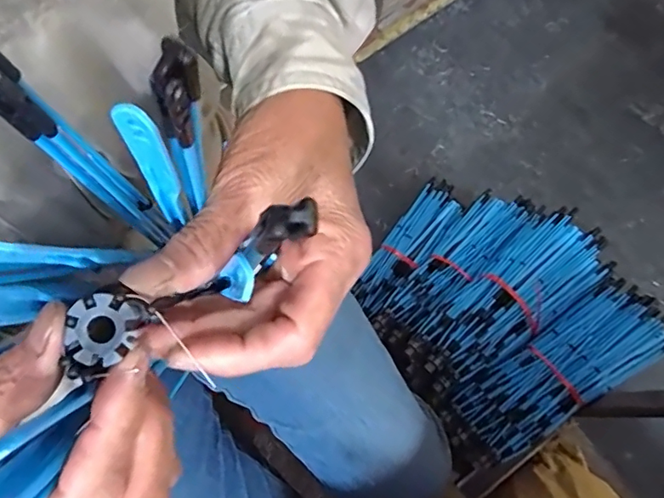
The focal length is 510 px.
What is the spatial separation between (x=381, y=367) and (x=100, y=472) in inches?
12.11

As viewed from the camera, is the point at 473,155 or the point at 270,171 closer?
the point at 270,171

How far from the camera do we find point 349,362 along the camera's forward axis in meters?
0.417

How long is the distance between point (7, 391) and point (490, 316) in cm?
63.9

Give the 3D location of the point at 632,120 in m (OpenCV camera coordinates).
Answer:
(0.636, -0.273, 1.103)

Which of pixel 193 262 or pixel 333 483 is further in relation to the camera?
pixel 333 483

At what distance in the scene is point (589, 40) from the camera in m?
1.124

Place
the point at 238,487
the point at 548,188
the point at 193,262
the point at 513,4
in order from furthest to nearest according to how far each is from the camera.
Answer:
the point at 513,4, the point at 548,188, the point at 238,487, the point at 193,262

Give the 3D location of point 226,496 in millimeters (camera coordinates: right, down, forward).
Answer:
(-85, 200, 406)

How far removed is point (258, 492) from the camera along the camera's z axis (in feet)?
1.409

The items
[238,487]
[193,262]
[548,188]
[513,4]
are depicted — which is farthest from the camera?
[513,4]

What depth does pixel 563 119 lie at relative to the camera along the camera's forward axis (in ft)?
3.551

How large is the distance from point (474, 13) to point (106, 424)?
1269 millimetres

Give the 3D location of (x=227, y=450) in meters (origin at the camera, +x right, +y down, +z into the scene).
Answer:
(-0.091, 0.175, 0.436)

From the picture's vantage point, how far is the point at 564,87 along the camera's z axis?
1.103 meters

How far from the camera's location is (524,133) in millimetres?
1086

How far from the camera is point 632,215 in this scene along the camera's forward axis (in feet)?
3.370

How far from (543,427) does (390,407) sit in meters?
0.353

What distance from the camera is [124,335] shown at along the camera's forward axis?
5.99 inches

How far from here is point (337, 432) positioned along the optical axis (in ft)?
1.319

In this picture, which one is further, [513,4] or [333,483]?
[513,4]

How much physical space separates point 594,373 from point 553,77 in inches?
27.71

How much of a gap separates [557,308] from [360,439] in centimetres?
43.2
